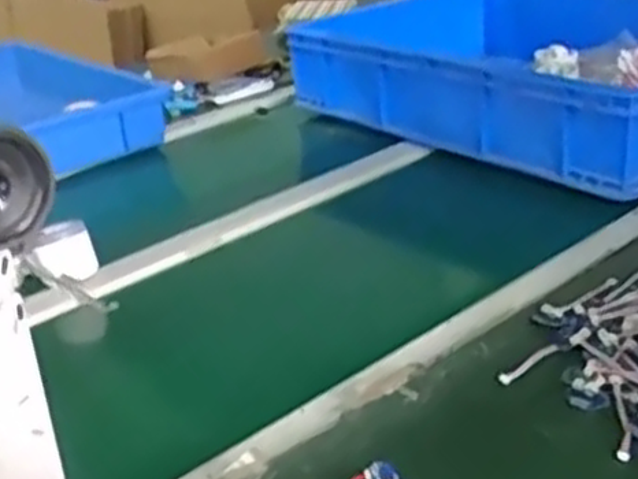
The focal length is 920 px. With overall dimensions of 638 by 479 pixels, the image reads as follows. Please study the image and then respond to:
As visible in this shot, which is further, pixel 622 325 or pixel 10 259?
pixel 622 325

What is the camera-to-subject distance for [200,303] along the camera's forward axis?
1559mm

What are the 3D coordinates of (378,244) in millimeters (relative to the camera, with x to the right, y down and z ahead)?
(86, 8, 1339)

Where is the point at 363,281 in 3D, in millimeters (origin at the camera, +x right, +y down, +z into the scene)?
(66, 63, 1384)

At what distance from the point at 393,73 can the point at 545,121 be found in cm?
22.5

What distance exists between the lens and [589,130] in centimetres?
96.8

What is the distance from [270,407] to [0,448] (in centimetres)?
111.1

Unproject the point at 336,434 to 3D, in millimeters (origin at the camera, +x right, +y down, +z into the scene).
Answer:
(12, 133, 617)

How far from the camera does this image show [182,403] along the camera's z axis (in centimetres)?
164.1

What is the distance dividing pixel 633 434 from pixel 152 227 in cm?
90.0

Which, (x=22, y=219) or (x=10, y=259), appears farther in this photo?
(x=10, y=259)

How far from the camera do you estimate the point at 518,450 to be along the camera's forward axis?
617 millimetres

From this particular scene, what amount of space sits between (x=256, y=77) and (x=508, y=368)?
92.8cm

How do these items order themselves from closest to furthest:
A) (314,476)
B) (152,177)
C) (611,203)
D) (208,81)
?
(314,476) → (611,203) → (152,177) → (208,81)

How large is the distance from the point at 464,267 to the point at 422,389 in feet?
1.96

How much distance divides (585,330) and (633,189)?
0.31 meters

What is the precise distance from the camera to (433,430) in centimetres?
62.9

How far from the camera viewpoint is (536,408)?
25.81 inches

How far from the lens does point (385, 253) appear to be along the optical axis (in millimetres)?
1338

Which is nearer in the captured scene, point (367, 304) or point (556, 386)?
point (556, 386)

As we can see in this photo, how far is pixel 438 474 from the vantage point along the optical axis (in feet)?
1.93

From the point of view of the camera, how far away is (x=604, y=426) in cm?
62.9

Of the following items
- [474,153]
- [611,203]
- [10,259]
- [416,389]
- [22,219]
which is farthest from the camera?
[474,153]
